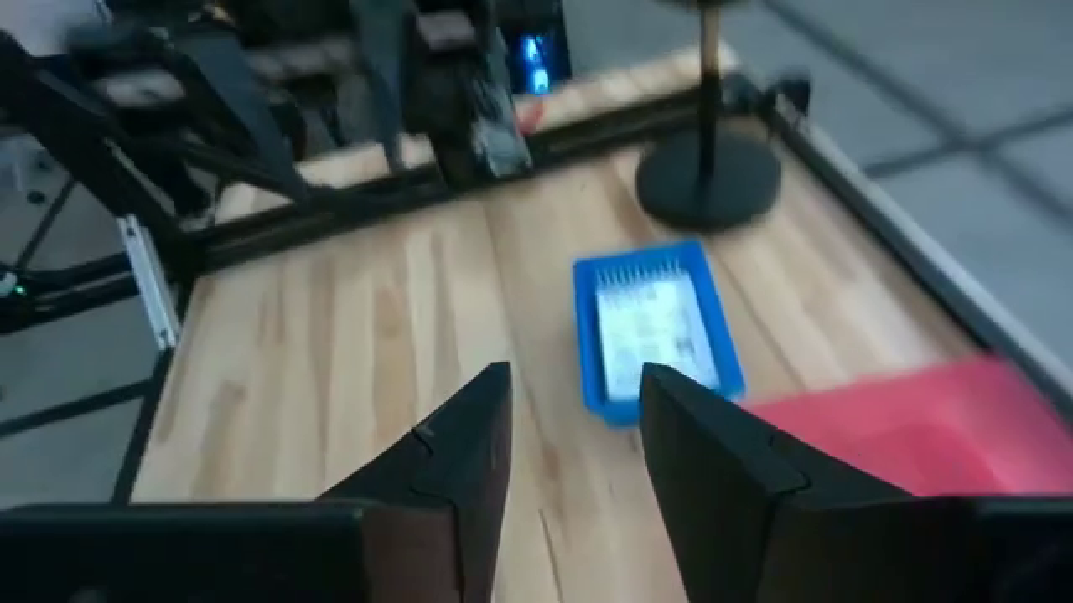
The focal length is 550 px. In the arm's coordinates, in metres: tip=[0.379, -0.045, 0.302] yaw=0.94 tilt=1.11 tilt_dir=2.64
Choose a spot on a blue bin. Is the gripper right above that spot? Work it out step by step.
Blue bin: at (653, 327)
Spot straight below the gripper: below the image
Gap right in the image ~ 0.021 m
Gap up in the image ~ 0.227 m
Image right, in the arm's axes = (cos(yaw), sin(yaw)) = (cos(0.94), sin(0.94)) = (0.590, 0.808)
Image up, in the arm's axes = (-sin(yaw), cos(yaw)) = (-0.808, 0.590)
Move = gap right * image right + gap up * image up = 0.021 * (0.590, 0.808) + 0.227 * (-0.808, 0.590) = (-0.171, 0.151) m
Target = tip + move = (0.379, -0.045) + (-0.171, 0.151) = (0.208, 0.106) m
Length of the move = sqrt((-0.171)**2 + 0.151**2) = 0.228 m
Lined up (within 0.02 m)? 0.228 >= 0.02, so no
